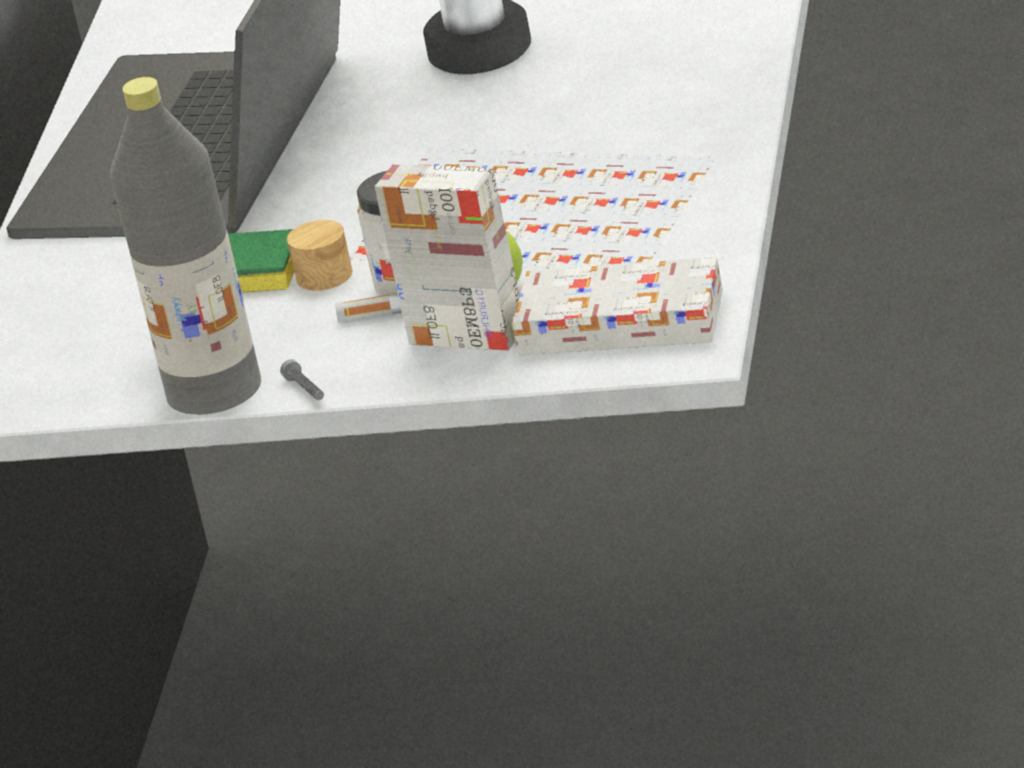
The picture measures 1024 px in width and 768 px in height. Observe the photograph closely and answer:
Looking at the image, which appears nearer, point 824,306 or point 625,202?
point 625,202

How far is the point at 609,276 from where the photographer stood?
3975 millimetres

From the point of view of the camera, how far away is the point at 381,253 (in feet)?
13.269

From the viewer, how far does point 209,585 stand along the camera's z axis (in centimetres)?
512.4

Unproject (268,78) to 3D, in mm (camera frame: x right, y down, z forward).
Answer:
(-232, -291, 4240)

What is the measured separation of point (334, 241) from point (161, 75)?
50.2 centimetres

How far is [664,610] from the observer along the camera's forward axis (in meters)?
4.922

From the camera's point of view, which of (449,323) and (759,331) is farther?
(759,331)

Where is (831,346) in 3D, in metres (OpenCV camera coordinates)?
(0.383, -0.045, 5.333)

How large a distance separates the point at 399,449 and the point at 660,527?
0.396 metres

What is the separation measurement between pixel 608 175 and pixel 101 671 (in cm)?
90.5

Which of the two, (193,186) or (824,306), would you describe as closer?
(193,186)

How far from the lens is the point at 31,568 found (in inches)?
178.44

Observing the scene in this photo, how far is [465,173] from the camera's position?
391.0 cm

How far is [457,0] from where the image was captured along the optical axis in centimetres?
441.2

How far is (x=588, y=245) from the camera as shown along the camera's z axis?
4.101 meters

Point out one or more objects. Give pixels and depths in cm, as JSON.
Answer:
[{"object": "bolt", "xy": [296, 374], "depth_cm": 396.9}]

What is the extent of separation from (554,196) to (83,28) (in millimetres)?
2360
